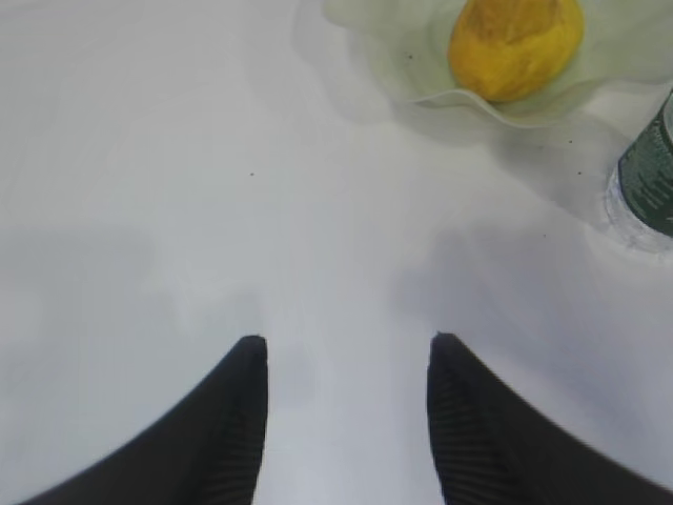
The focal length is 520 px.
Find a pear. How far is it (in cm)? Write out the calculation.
Location: (515, 43)
Edges: (448, 51), (575, 51)
Size in pixels = 575 - 448 = 127 px
Actual size ≈ 6.9 cm
Depth = focal length · actual size / size in pixels = 520 · 6.9 / 127 = 28.3 cm
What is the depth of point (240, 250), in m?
0.31
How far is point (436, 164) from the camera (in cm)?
31.7
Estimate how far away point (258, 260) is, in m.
0.31
